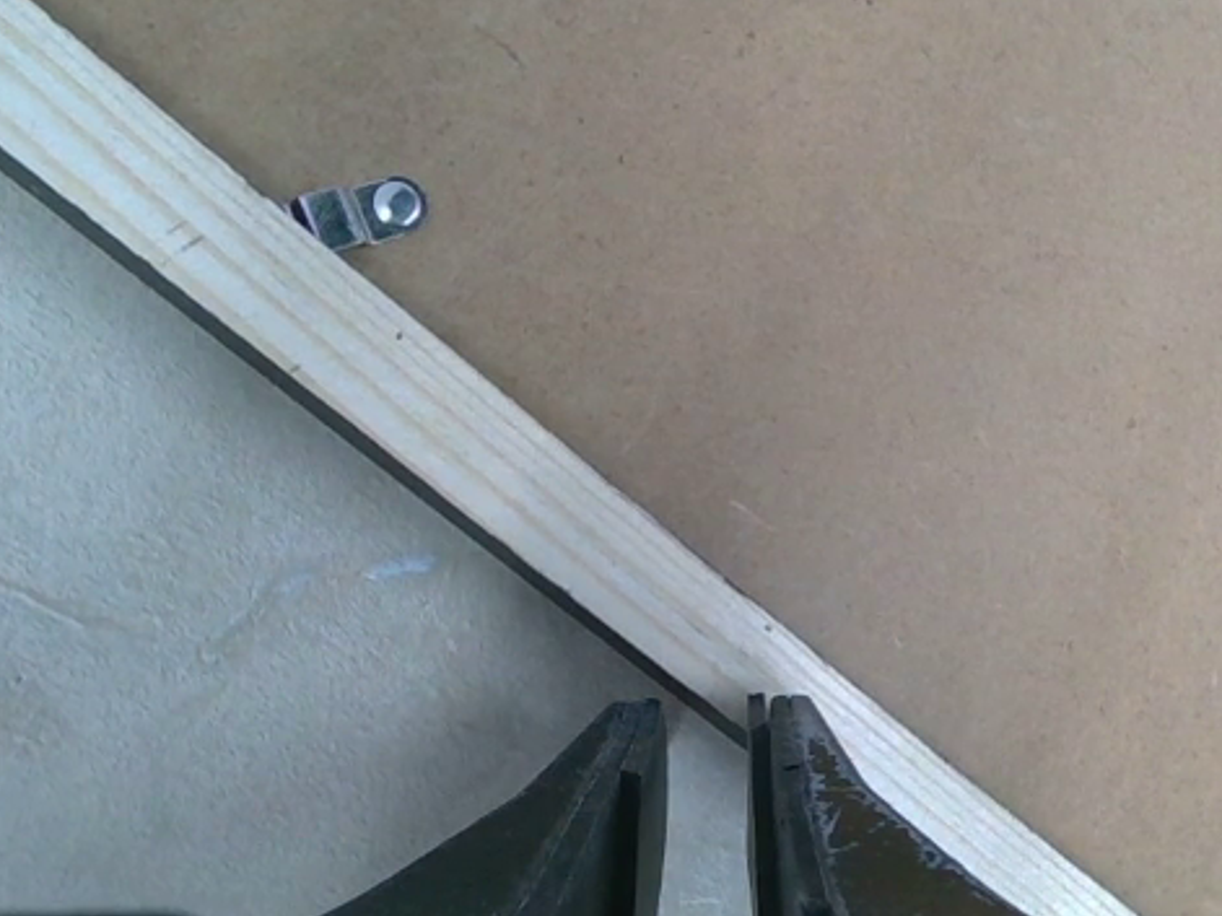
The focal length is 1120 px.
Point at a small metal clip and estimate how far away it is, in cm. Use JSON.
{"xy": [351, 216], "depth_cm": 14.1}
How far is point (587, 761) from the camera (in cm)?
11.6
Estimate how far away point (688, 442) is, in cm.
16.0
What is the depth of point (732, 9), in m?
0.162
